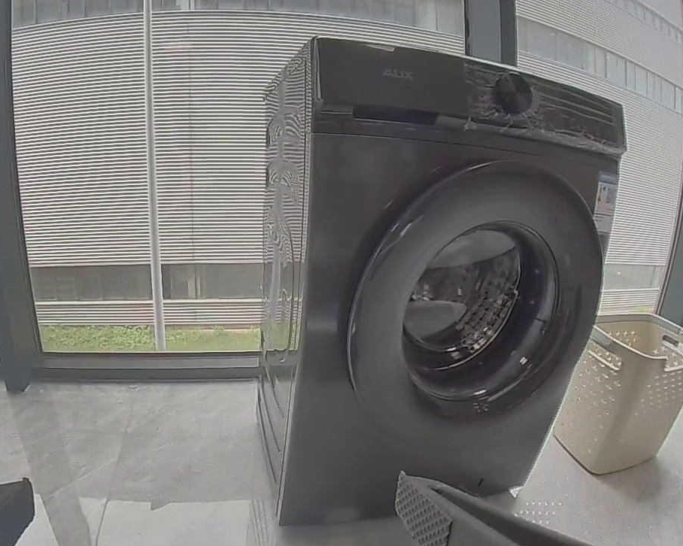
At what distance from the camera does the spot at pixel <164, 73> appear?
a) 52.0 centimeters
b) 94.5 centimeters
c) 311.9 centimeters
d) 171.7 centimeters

b)

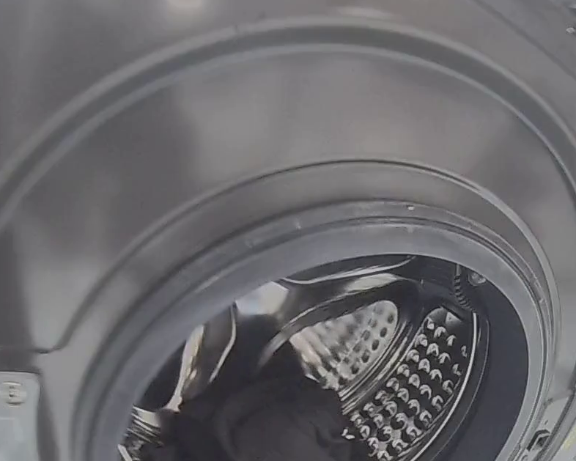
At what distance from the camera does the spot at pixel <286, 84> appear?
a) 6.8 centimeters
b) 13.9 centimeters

b)

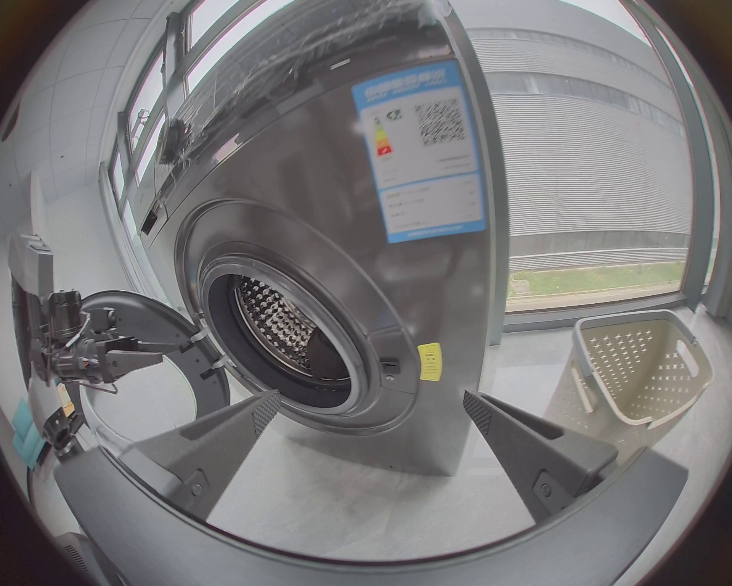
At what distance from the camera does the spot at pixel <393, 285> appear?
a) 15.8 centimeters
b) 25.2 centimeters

a)

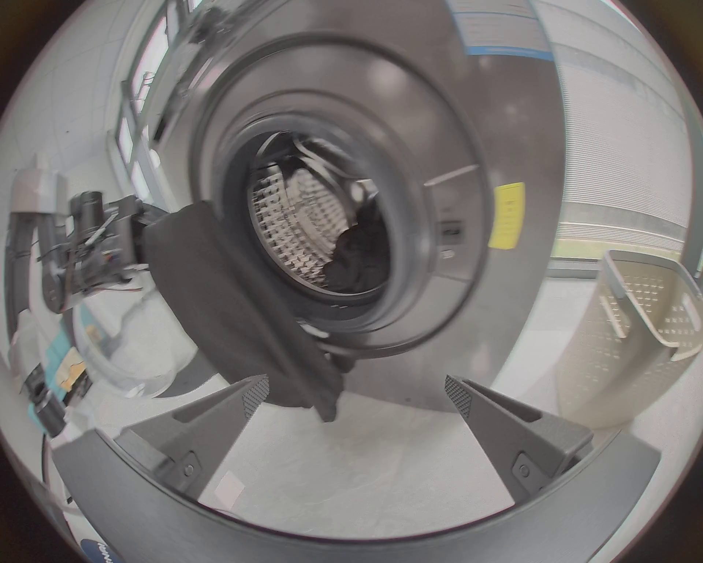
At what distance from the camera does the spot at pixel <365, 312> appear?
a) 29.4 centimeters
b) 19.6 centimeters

a)

